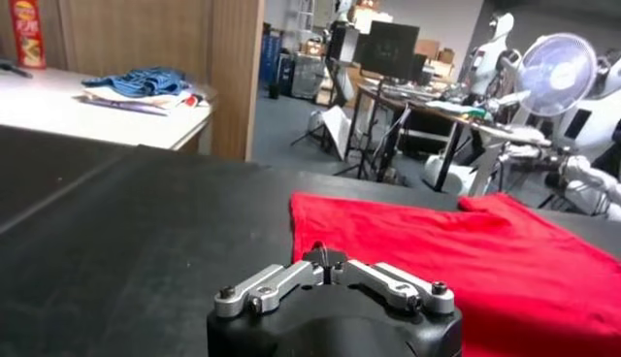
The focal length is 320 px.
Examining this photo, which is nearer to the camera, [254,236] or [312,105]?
[254,236]

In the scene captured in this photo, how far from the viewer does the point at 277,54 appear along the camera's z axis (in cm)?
706.5

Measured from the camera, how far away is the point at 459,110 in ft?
6.054

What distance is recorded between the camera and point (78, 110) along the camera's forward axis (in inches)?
27.58

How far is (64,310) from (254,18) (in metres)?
0.826

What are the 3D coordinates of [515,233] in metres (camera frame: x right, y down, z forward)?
(0.330, 0.086, 0.511)

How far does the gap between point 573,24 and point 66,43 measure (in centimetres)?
734.7

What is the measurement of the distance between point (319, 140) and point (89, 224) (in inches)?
137.65

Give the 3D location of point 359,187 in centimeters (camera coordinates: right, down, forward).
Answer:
(8.7, 1.4, 57.4)

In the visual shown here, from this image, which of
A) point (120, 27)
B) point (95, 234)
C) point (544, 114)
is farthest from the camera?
point (544, 114)

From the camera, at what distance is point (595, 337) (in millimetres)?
296

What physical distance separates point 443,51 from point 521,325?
7.265 metres

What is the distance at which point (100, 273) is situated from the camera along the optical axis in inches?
11.14

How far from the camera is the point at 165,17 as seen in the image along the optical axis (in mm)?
1188

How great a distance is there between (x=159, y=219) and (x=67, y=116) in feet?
1.508

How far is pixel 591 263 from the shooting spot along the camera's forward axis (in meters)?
0.464

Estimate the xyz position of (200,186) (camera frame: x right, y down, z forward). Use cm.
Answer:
(-16.3, 1.0, 47.0)

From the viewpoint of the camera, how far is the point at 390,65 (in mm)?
2104

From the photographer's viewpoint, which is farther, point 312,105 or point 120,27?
point 312,105

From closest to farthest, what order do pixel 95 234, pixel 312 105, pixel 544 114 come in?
pixel 95 234
pixel 544 114
pixel 312 105

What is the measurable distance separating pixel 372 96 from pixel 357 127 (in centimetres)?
99.9

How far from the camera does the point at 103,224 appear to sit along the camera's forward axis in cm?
34.8
